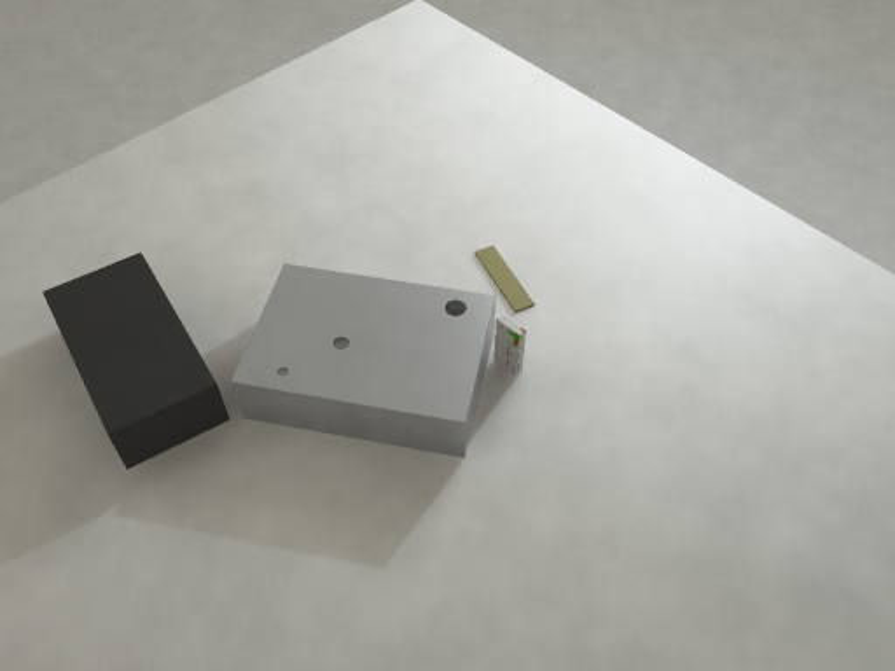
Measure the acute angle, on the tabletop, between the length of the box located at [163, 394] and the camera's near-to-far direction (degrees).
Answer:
32
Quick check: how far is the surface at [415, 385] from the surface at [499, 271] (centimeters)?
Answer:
18.6
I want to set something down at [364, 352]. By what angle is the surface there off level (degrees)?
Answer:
0
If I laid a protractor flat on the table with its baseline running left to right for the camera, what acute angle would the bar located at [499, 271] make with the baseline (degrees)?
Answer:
65
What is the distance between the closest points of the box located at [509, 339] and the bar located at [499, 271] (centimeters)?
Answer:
4.9
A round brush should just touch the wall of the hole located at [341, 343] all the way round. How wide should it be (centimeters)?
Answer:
1.3
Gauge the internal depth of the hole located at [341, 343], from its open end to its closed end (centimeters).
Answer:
0.5
